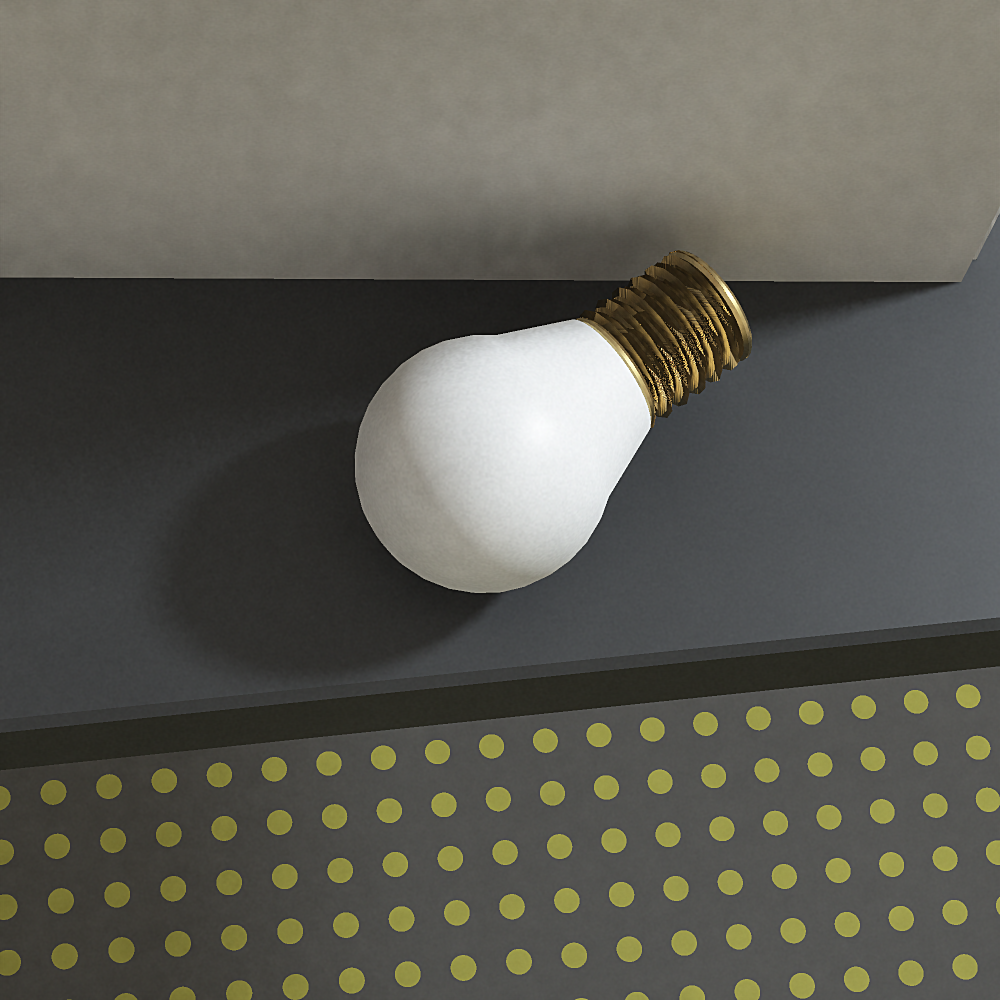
Q1. depth from camera for the bulb at (536, 426)
A: 76 cm
B: 119 cm
C: 31 cm
D: 48 cm
A1. D

Q2. i need the depth for pixel (207, 617)
A: 29 cm
B: 51 cm
A2. B

Q3. Could you estimate how far pixel (631, 257) is from the camera?
A: 36 cm
B: 54 cm
A3. B

Q4. Distance of pixel (514, 816) from the lens?
A: 228 cm
B: 52 cm
C: 85 cm
D: 139 cm
A4. D

Q5. Would you say pixel (710, 999) or pixel (620, 161) is farther from the camera?
A: pixel (710, 999)
B: pixel (620, 161)
A5. A

Q6. Tell me the distance from the viewpoint to pixel (85, 59).
A: 168 cm
B: 24 cm
C: 88 cm
D: 46 cm
A6. D

Q7. What's the range from the camera to pixel (544, 547)?
A: 103 cm
B: 49 cm
C: 216 cm
A7. B

Q8. Work out how far pixel (85, 59) is from the bulb at (536, 426).
A: 10 cm
B: 14 cm
A8. A

